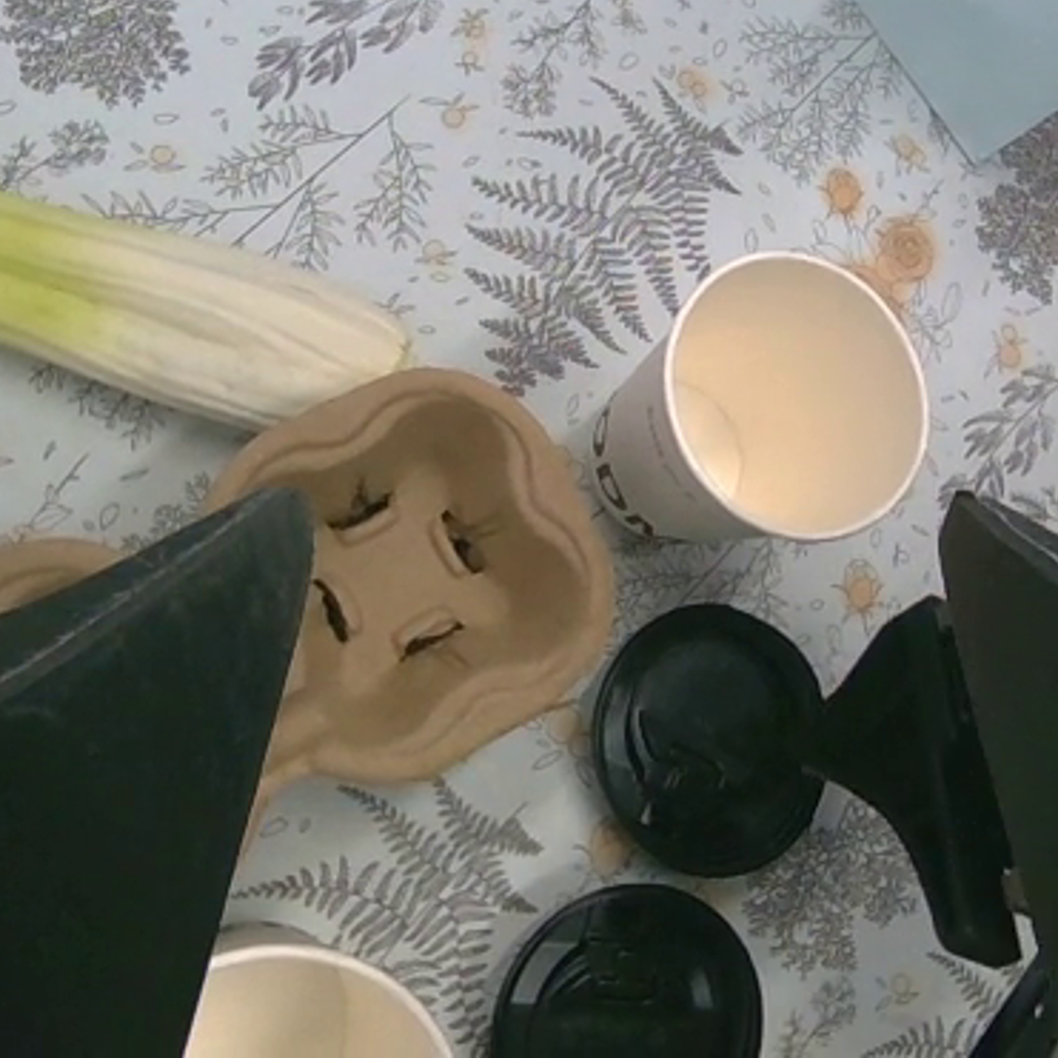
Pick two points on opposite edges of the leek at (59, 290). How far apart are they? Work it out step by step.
Real size ~ 4.5 cm
Opposite edges: (40, 358), (82, 216)
Apparent size = sqrt((82 - 40)**2 + (358 - 216)**2) = 148 px
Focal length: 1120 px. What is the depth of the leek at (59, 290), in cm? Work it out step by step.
Depth = focal length * real size / apparent size = 1120 * 4.5 / 148 = 34.1 cm
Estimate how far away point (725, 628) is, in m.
0.405
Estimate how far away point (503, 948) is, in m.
0.365
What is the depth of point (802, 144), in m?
0.492
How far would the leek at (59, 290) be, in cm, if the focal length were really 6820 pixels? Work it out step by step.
Depth = focal length * real size / apparent size = 6820 * 4.5 / 148 = 207.4 cm
